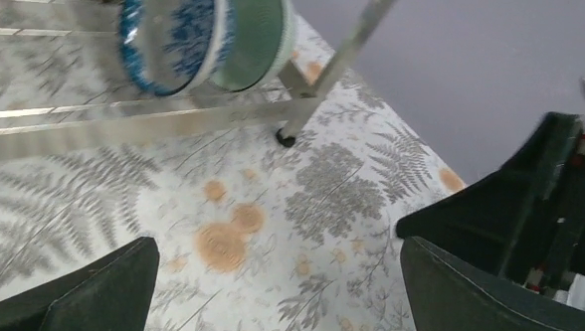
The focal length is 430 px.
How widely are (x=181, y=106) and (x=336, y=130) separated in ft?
0.659

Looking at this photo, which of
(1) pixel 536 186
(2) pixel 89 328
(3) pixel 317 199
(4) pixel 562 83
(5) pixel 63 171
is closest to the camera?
(2) pixel 89 328

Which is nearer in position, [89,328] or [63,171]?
[89,328]

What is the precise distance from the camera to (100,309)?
100mm

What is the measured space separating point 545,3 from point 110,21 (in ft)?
1.679

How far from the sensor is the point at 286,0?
36.2cm

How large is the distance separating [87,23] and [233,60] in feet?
0.533

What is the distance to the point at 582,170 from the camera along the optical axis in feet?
0.791

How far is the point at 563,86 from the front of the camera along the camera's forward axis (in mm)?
559

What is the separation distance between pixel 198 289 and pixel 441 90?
48.3 cm

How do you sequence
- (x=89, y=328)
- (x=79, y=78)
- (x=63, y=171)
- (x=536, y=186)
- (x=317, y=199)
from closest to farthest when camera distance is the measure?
(x=89, y=328) < (x=536, y=186) < (x=63, y=171) < (x=79, y=78) < (x=317, y=199)

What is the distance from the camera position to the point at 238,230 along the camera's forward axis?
1.229ft

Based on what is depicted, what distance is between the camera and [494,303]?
0.085 metres

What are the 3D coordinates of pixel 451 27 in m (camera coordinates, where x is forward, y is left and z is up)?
(0.607, -0.221, 0.192)

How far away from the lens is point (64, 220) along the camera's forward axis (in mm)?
306

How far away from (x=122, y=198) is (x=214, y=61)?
13.1cm

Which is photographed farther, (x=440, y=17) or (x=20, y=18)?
(x=440, y=17)

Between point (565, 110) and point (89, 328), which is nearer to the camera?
point (89, 328)

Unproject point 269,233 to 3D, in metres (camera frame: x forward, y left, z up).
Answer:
(0.388, 0.021, -0.062)

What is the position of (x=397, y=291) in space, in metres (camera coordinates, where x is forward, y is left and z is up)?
(0.420, -0.104, -0.126)

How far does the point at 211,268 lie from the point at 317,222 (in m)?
0.127

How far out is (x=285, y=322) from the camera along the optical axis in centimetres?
34.2

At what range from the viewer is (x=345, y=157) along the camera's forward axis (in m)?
0.507
